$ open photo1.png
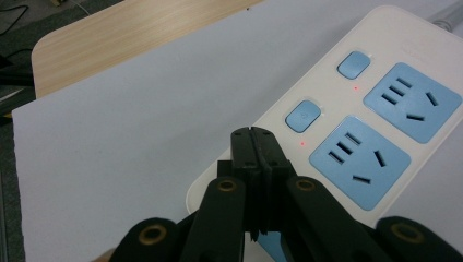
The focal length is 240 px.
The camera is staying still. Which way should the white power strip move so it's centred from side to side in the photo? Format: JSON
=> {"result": "left"}
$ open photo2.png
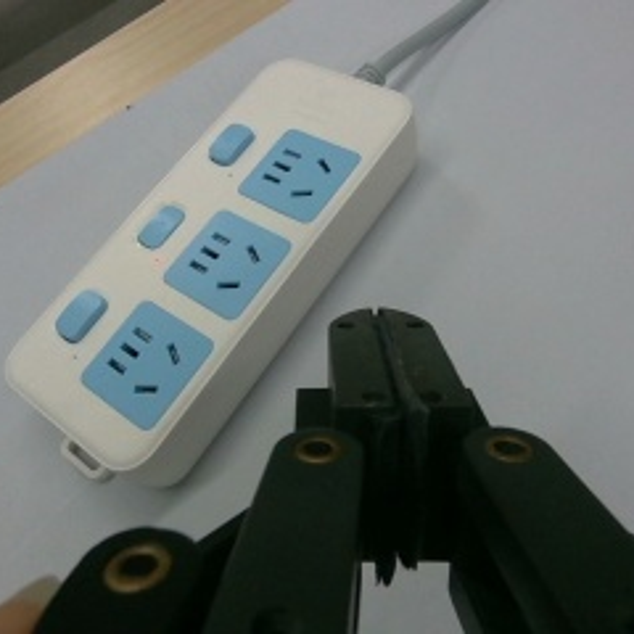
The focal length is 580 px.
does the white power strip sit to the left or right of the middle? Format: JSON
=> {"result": "left"}
